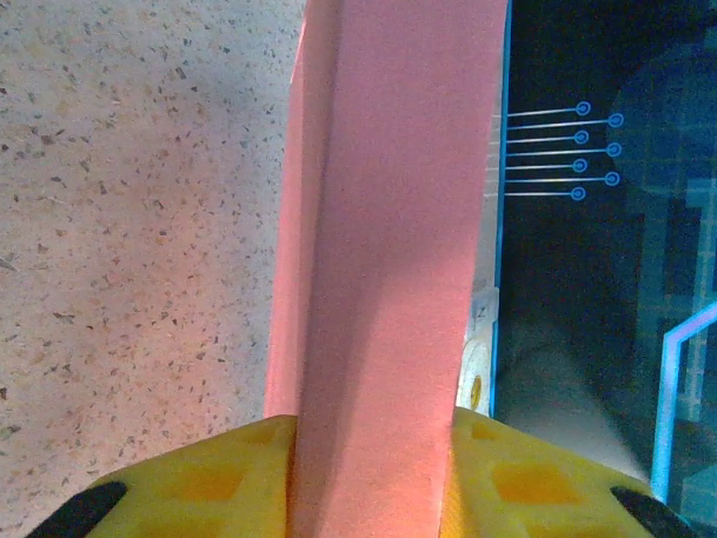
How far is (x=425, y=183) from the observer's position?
0.241 feet

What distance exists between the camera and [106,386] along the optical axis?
15.8 centimetres

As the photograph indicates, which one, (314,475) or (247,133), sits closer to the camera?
(314,475)

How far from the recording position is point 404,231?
74 millimetres

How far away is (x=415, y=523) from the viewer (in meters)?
0.08

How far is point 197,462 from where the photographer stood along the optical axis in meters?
0.07

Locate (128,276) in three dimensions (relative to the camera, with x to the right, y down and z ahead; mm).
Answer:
(-82, 2, 163)

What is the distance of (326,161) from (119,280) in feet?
0.40

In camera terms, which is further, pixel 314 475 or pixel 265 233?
pixel 265 233

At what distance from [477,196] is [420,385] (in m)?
0.03

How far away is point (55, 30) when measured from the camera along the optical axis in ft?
0.45

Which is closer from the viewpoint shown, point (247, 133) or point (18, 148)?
point (18, 148)

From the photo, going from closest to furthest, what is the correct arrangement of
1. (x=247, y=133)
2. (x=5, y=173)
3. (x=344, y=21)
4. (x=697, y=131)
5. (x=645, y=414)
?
(x=344, y=21) → (x=5, y=173) → (x=247, y=133) → (x=697, y=131) → (x=645, y=414)

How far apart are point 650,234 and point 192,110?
1.897 ft

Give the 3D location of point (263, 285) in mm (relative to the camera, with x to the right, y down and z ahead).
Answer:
(-46, 8, 224)

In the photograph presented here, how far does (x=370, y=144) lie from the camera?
0.234 feet

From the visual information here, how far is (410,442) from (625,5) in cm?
67.7

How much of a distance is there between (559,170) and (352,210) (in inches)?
24.34

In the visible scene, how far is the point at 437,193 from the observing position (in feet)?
0.24

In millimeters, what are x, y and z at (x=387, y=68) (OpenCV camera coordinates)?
(5, -31, 70)

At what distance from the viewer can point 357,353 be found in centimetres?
7.5

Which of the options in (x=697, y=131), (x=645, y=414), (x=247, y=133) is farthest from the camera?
(x=645, y=414)

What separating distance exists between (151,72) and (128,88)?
0.01 m
